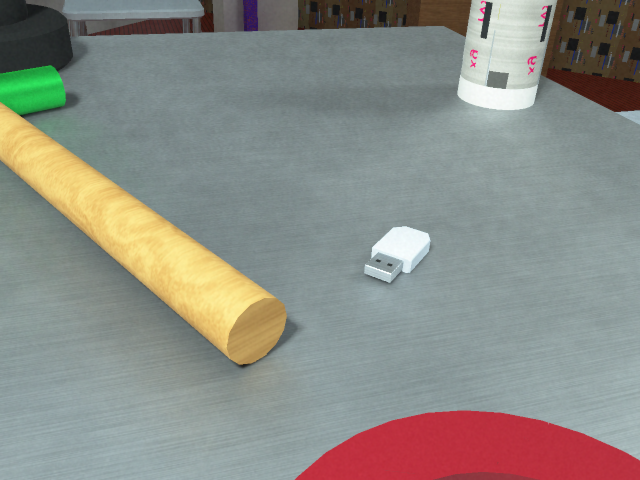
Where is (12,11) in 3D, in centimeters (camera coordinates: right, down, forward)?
(-22.7, -16.9, 45.3)

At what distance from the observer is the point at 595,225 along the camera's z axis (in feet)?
0.97

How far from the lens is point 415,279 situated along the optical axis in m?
0.25

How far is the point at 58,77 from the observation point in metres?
0.39

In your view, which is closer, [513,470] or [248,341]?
[513,470]

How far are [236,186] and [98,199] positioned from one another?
0.275ft

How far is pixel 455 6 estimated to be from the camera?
2.33 metres

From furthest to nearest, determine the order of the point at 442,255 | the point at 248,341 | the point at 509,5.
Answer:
the point at 509,5 > the point at 442,255 > the point at 248,341

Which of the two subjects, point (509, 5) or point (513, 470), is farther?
point (509, 5)

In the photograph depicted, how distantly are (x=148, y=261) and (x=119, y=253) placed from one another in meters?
0.02

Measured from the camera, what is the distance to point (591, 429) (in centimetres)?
18.7

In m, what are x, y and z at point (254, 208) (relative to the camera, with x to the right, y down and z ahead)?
(-0.032, -0.015, 0.299)

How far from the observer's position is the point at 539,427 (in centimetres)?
15.6

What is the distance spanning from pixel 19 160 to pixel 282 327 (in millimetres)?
169

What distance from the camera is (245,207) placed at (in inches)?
11.78

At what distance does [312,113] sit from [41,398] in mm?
276

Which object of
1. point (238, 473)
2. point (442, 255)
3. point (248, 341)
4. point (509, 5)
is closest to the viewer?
point (238, 473)

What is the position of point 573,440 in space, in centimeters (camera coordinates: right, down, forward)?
(6.3, 5.0, 15.2)

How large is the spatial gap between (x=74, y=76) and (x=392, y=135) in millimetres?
253

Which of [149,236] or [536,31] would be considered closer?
[149,236]

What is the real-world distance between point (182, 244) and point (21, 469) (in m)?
0.09

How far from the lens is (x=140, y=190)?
0.31 m

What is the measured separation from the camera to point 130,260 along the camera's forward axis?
22.9 cm
